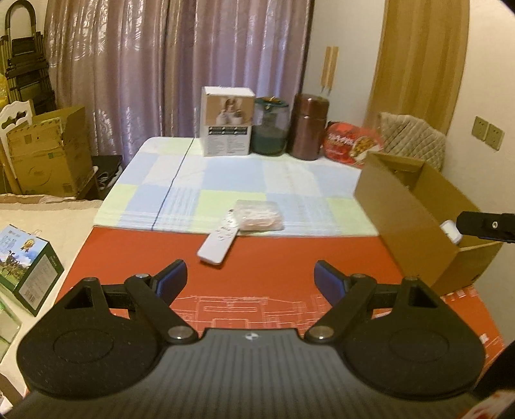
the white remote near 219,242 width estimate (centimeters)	4
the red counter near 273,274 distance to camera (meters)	0.37
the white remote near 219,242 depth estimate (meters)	0.39
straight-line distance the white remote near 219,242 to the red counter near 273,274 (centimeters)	10
